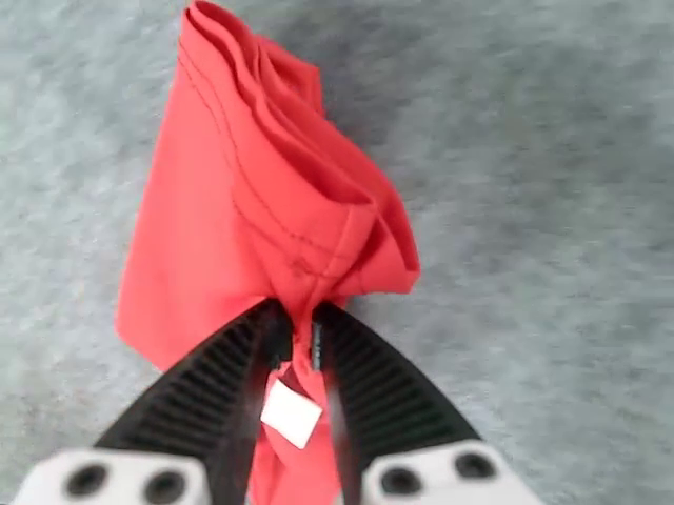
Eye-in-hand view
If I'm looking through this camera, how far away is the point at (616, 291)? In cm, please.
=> 20.2 cm or so.
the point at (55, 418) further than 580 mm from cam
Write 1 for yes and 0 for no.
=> 0
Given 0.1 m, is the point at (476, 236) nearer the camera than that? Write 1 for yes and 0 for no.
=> 0
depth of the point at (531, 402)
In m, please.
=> Close to 0.222 m.
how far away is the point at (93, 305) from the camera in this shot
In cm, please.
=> It's 27.2 cm away.
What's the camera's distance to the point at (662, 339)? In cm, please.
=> Its depth is about 20.2 cm.
